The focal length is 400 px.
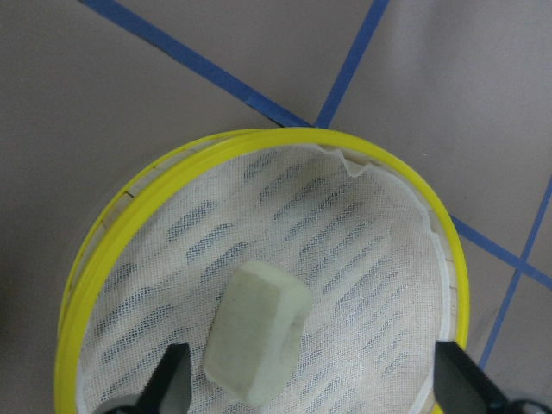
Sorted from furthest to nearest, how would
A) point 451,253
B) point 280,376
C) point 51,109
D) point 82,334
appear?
point 451,253
point 280,376
point 51,109
point 82,334

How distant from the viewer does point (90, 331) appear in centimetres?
17.9

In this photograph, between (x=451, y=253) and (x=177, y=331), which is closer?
(x=177, y=331)

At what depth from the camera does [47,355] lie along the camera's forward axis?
202 mm

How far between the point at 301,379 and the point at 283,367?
3.4 centimetres

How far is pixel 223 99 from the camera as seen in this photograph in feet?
0.747

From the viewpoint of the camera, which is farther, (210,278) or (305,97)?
(305,97)

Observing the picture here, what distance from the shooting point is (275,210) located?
21.7cm

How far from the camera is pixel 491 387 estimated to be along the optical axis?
113mm

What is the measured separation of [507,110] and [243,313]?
27.6 centimetres

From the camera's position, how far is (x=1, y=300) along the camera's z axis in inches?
7.51

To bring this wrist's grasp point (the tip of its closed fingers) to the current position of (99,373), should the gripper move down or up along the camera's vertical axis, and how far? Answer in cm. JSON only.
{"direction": "down", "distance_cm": 1.9}

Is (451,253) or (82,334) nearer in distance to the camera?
(82,334)

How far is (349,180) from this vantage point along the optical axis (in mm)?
227

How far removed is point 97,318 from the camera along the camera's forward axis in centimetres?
18.1

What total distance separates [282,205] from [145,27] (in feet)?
0.385

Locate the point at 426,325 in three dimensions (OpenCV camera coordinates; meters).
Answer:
(0.093, 0.076, 0.253)

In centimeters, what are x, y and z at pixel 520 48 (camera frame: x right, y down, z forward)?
(20.0, -13.1, 33.0)

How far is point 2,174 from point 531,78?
1.278 feet

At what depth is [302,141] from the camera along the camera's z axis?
18.5 cm

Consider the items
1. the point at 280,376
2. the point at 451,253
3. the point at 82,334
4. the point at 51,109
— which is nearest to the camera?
the point at 82,334

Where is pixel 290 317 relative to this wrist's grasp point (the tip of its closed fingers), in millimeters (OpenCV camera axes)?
(-6, -1, 46)

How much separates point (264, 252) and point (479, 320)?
0.229 m

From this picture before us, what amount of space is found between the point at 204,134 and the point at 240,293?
91mm

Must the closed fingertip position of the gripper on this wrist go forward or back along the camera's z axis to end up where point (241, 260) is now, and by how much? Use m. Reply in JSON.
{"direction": "forward", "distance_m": 0.053}

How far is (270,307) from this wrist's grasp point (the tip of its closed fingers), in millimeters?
47

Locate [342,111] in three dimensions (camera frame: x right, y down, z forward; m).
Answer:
(0.041, -0.062, 0.262)
